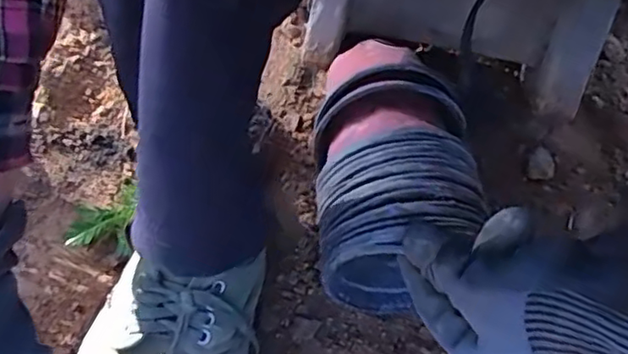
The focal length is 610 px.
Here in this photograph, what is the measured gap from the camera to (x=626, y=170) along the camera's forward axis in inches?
19.18

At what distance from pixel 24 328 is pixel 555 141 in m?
0.41

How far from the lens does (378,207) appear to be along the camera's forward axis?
0.34 meters

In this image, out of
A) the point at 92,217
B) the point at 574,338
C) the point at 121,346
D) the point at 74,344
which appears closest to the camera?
the point at 574,338

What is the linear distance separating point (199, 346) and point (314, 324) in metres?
0.09

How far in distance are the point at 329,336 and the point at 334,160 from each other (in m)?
0.11

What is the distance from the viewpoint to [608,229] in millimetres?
463

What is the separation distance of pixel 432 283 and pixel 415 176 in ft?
0.21

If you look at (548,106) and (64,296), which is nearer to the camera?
(64,296)

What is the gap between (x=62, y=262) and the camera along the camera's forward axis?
403mm

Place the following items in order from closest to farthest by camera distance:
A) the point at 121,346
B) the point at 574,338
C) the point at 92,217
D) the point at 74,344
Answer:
the point at 574,338, the point at 121,346, the point at 74,344, the point at 92,217

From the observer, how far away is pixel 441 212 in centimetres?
33.1

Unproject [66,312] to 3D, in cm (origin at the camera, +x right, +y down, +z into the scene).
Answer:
(-15.4, 8.4, 38.1)

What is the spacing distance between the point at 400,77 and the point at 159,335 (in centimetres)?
21.1

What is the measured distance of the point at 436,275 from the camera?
0.30m

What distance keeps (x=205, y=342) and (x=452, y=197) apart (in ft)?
0.51

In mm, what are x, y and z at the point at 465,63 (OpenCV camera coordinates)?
(97, -73, 393)

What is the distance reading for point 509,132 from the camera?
1.618 feet

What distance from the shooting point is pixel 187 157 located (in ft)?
0.63

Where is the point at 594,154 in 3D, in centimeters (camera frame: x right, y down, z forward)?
(22.7, -1.8, 49.5)

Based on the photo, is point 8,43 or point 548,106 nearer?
point 8,43

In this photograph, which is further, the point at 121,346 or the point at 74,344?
the point at 74,344

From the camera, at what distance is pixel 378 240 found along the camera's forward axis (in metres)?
0.33
